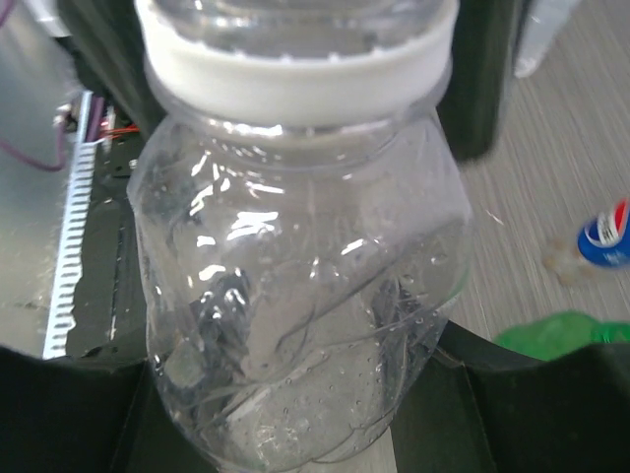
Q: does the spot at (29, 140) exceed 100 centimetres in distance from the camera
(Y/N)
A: N
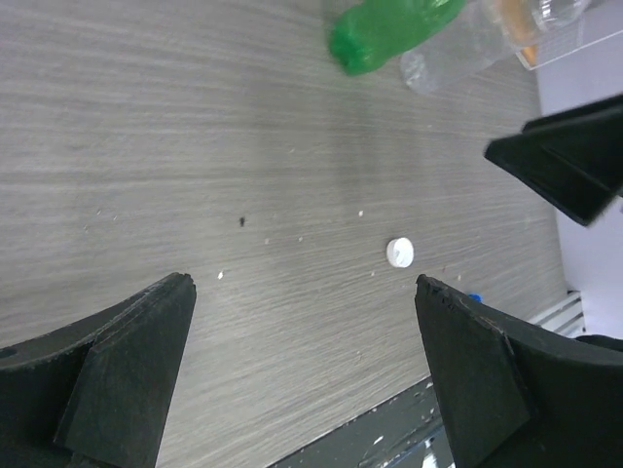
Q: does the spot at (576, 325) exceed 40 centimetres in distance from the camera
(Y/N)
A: Y
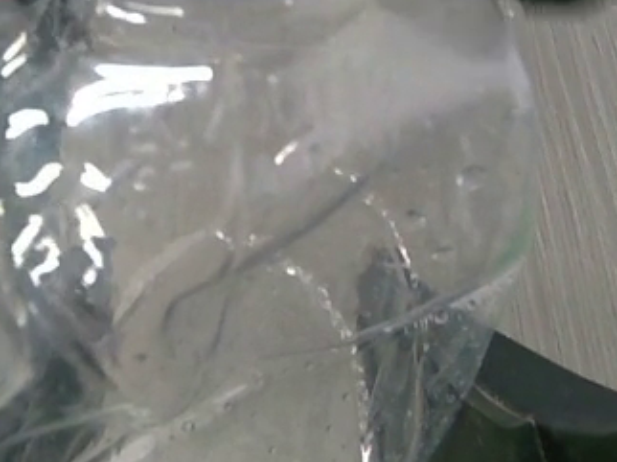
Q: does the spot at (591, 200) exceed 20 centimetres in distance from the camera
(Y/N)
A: Y
